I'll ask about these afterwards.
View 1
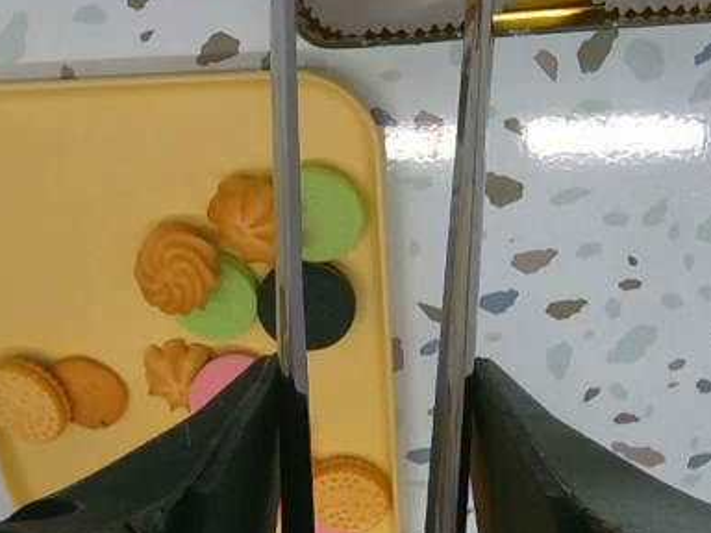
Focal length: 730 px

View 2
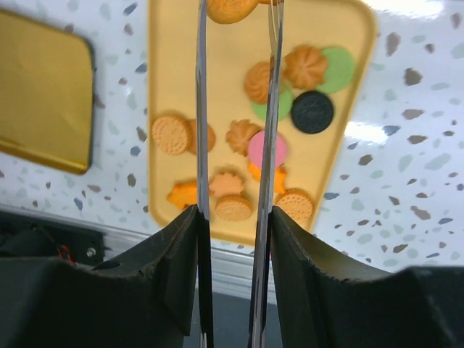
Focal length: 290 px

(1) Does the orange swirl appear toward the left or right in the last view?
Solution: right
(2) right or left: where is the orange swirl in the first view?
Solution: left
